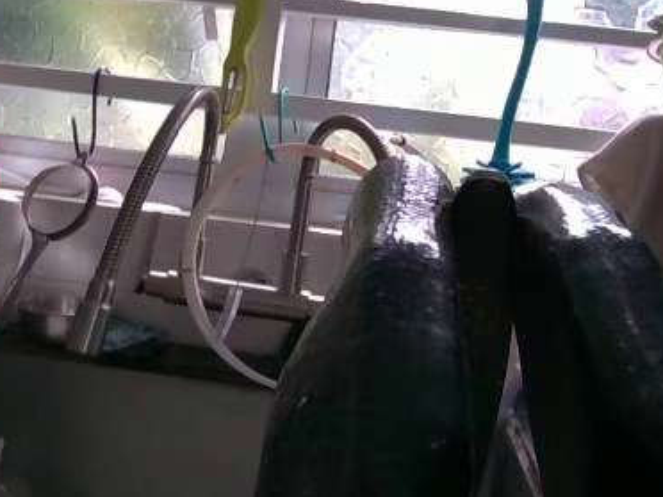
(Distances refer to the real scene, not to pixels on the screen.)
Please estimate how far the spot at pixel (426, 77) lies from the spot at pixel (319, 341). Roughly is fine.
29 inches
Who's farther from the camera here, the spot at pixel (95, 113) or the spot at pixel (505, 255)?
the spot at pixel (95, 113)
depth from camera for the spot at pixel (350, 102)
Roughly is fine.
28 inches
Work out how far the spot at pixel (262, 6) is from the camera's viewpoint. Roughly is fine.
27 inches
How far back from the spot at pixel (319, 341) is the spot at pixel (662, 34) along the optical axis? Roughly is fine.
20 inches
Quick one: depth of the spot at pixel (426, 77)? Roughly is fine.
30 inches
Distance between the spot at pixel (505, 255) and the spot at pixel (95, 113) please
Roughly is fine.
27 inches
